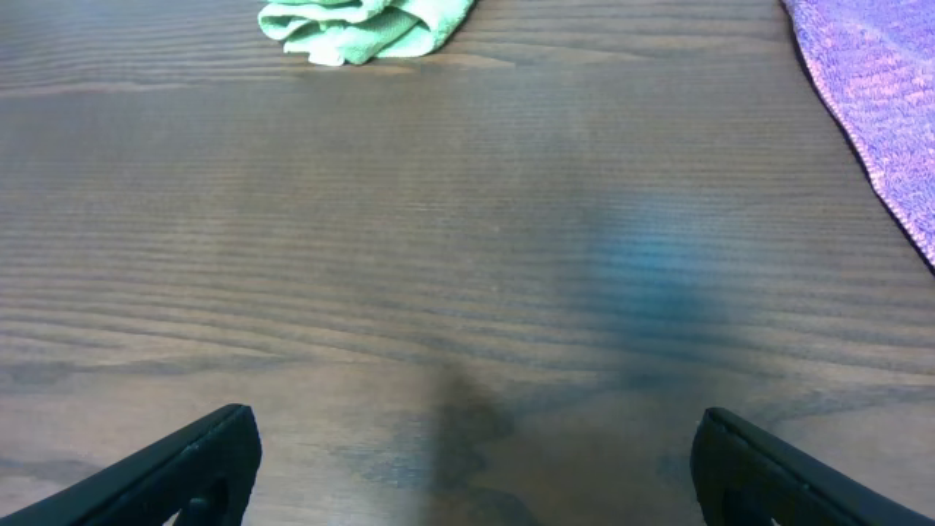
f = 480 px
Measured at the fingertips, my distance to the purple cloth at 865,37 is 30 cm.
The lateral offset of the green cloth at 352,31 from the gripper fingertips is 7 cm left.
The camera's distance to the green cloth at 352,31 comes out to 28 cm.
